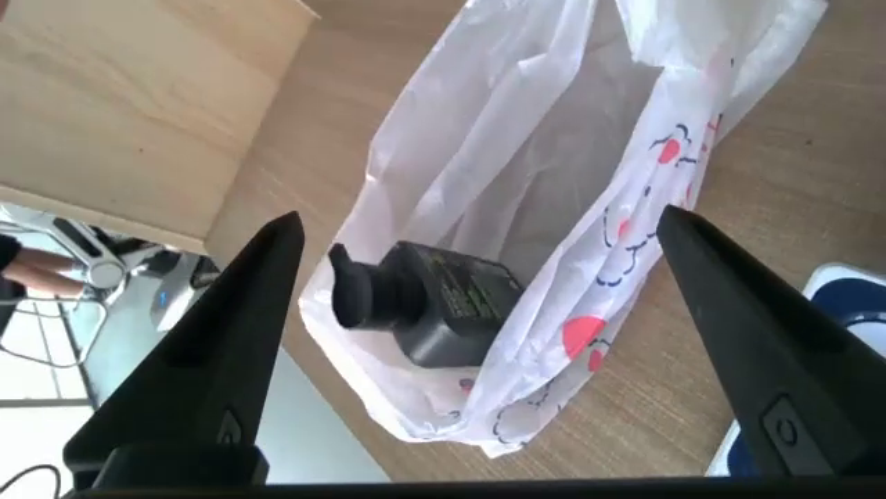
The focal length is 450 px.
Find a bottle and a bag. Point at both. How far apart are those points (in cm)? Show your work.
Bottle: pixel (438, 295), depth: about 21.3 cm
Bag: pixel (571, 103), depth: about 30.3 cm
Difference in the image plane: about 14.9 cm
Depth difference = 30.3 - 21.3 = 9.0 cm
Distance = sqrt(difference in the image plane^2 + depth difference^2) = sqrt(14.9^2 + 9.0^2) = 17.4 cm
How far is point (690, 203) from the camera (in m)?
0.218
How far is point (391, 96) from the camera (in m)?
0.443
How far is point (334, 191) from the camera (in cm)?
45.6
